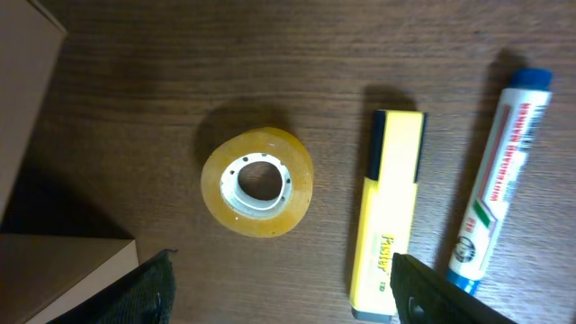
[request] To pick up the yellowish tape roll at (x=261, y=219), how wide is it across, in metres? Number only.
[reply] 0.056
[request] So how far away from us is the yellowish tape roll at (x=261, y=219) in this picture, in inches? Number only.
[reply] 5.9
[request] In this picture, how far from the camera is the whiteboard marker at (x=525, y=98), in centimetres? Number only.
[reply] 12.3
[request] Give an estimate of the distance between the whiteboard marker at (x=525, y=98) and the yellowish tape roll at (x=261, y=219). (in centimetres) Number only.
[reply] 13.0
